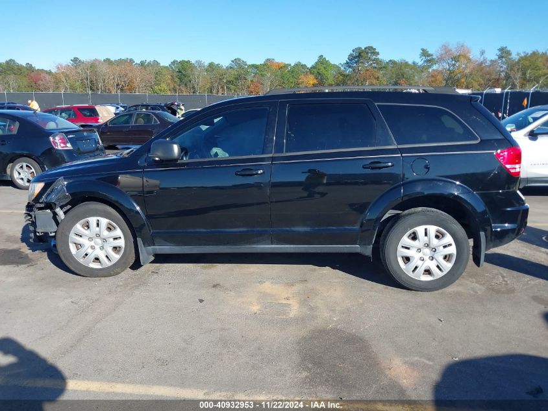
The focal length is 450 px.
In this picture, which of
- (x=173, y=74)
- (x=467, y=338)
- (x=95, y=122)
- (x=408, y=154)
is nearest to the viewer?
(x=467, y=338)

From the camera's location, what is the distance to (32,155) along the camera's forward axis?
917 cm

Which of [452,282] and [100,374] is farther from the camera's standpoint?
[452,282]

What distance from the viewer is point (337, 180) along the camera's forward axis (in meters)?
4.29

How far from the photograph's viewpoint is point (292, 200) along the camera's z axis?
436 cm

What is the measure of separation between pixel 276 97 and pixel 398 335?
8.34ft

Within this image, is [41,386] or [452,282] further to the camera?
[452,282]

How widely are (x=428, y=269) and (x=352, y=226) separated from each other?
2.76 feet

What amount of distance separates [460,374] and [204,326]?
6.62 ft

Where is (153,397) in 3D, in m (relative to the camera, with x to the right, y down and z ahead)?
(-0.79, 1.25, 2.92)

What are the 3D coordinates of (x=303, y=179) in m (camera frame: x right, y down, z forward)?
(0.29, -0.25, 4.31)

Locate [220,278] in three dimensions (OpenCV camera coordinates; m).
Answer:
(-0.57, 0.79, 4.78)

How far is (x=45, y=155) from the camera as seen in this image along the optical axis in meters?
9.10

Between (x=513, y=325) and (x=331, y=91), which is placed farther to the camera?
(x=331, y=91)

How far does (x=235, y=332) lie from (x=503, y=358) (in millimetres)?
2048

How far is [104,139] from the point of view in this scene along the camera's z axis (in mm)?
16589

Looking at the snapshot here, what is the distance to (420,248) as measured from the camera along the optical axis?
4314mm

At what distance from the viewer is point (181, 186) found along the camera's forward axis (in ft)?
14.6

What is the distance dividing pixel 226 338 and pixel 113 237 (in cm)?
183

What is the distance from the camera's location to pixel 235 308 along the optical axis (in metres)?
4.11

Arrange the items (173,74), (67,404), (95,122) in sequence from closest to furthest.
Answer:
(67,404) < (95,122) < (173,74)

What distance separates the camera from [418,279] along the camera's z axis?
435 cm

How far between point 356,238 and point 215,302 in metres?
1.51
